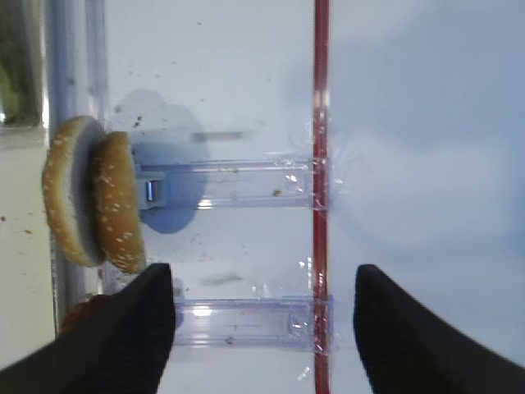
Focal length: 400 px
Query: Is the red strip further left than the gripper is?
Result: No
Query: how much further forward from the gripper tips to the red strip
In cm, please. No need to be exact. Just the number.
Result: 14
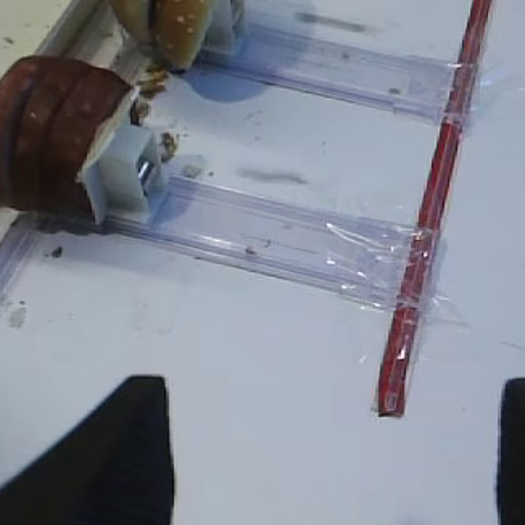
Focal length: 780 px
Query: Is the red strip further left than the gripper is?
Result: No
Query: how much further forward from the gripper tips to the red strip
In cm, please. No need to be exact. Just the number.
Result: 24
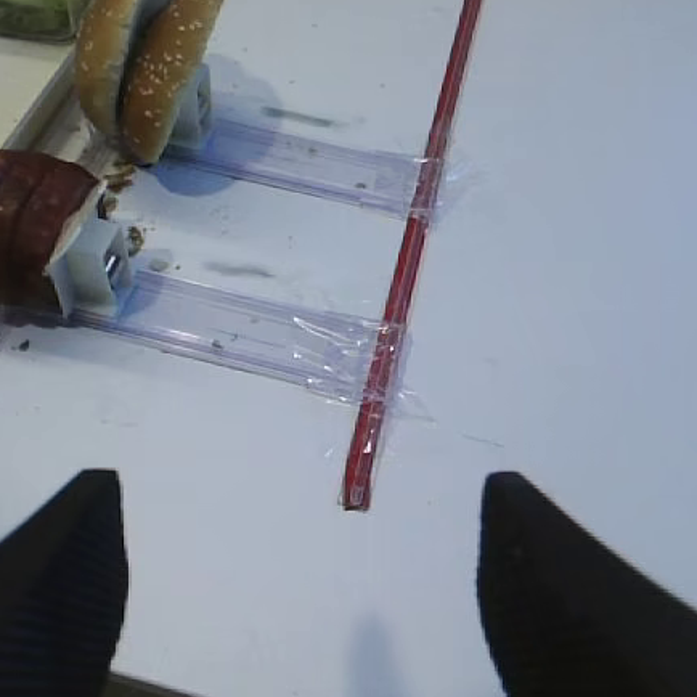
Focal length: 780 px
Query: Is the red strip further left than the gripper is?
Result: No
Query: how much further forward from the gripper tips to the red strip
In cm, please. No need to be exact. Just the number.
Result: 25
